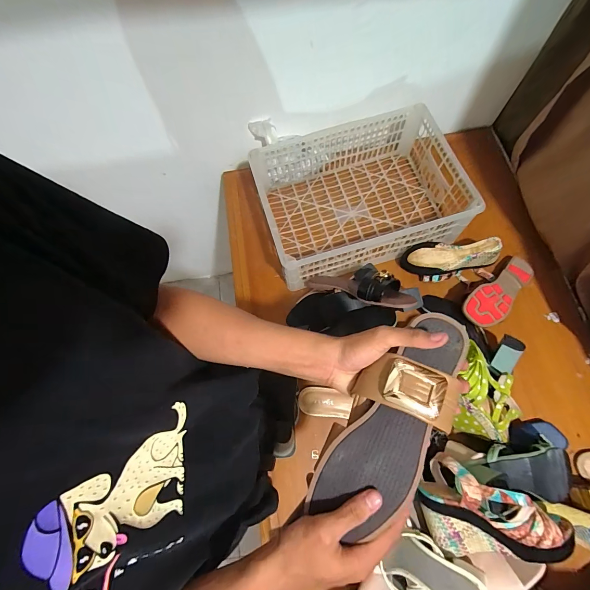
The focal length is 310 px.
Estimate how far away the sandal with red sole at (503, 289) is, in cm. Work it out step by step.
Edge pixels: (529, 264), (471, 322)
Actual span ~ 18.4 cm
Span in pixels = sqrt((529 - 471)**2 + (322 - 264)**2) = 82 px
Depth = focal length * actual span / span in pixels = 310 * 18.4 / 82 = 69.6 cm
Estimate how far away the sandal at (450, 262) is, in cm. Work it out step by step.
Edge pixels: (398, 262), (500, 254)
Actual span ~ 24.0 cm
Span in pixels = sqrt((500 - 398)**2 + (262 - 254)**2) = 102 px
Depth = focal length * actual span / span in pixels = 310 * 24.0 / 102 = 72.9 cm
